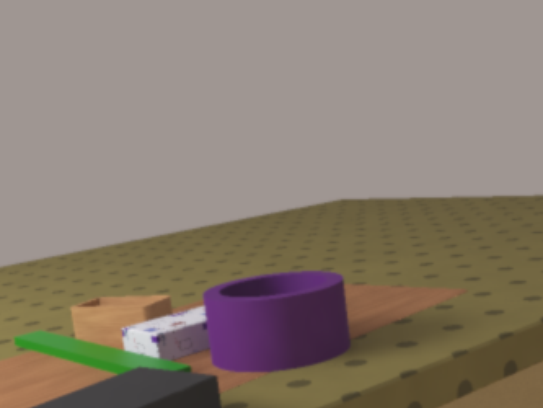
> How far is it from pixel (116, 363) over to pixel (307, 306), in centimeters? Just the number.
14.5
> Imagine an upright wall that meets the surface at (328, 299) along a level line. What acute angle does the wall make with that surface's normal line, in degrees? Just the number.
90
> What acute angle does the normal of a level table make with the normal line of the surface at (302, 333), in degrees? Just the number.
90
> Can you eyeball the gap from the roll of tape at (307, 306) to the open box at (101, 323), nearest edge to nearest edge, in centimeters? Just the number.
7.4
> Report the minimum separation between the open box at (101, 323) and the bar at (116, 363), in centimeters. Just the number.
0.5
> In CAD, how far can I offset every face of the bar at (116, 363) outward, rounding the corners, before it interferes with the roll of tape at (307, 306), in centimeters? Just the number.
2.1
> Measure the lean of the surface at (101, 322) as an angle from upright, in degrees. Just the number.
0
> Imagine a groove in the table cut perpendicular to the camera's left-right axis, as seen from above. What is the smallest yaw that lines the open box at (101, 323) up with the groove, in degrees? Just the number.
64
